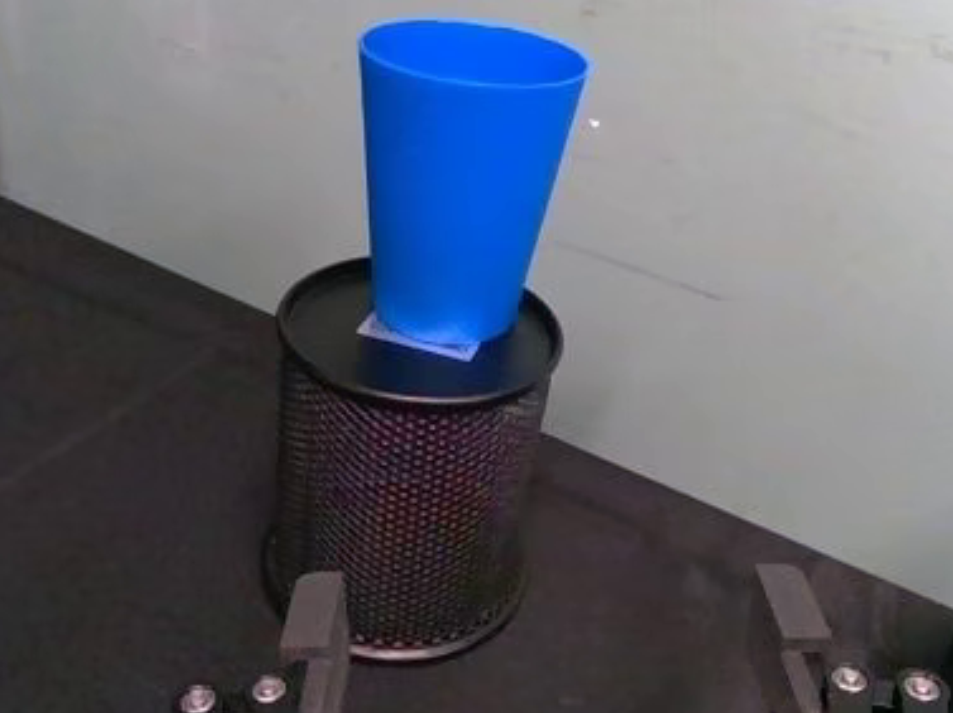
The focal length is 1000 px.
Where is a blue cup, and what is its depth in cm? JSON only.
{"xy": [468, 102], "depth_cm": 24.5}
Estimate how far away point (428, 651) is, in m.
0.302
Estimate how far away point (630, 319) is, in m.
0.684
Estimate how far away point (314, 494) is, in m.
0.286
